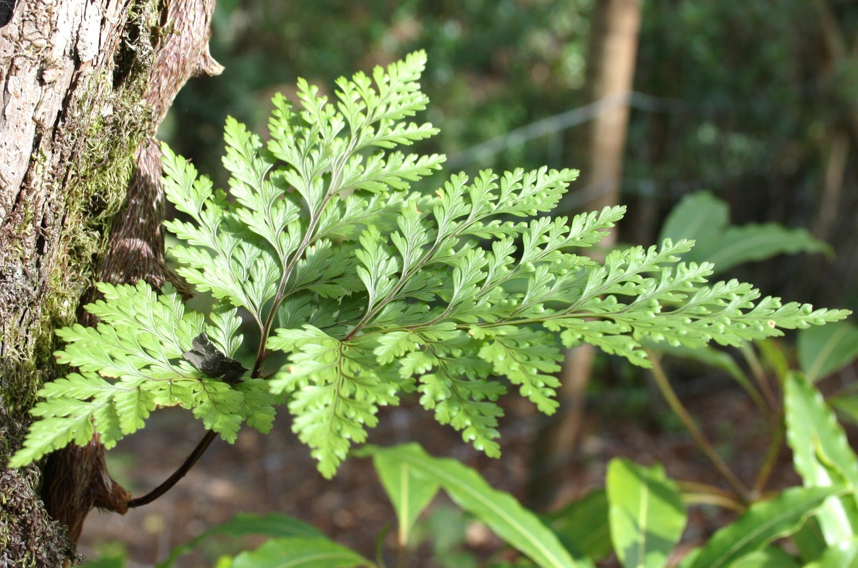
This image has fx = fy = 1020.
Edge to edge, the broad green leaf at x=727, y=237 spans 3.9 cm.
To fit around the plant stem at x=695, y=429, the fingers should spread 0.6 cm.
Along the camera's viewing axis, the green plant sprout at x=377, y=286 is 32.4 cm out.
